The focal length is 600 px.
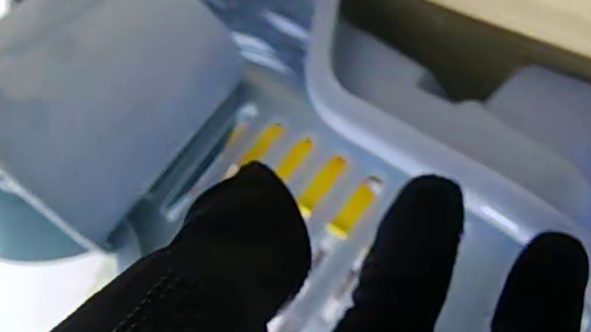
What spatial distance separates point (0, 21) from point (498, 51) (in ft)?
0.699

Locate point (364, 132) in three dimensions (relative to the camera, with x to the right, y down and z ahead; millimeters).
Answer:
(27, -12, 227)

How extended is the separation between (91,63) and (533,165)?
0.177 meters

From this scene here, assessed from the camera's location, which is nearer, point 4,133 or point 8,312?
point 4,133

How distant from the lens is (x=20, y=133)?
249 mm

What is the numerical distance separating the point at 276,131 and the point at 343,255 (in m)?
0.074

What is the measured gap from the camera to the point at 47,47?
0.273 meters

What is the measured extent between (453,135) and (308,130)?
0.067m

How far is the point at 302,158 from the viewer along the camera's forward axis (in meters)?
0.255

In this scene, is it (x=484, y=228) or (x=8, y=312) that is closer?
(x=484, y=228)

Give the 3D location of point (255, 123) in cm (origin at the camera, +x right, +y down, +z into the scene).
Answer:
(-1.5, -1.8, 28.0)

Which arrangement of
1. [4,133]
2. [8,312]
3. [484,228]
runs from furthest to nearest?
[8,312]
[4,133]
[484,228]

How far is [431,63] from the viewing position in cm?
31.3

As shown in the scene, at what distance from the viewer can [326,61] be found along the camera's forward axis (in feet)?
0.830

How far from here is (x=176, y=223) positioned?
274mm

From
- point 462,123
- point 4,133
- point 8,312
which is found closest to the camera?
point 462,123

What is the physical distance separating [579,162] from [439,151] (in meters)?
0.054

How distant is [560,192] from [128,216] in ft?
0.584

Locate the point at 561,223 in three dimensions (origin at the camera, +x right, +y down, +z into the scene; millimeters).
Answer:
(83, 18, 177)

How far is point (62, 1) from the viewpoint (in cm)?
29.3

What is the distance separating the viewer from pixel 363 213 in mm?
225

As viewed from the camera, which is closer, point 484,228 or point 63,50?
point 484,228

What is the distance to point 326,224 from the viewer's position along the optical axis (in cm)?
23.3
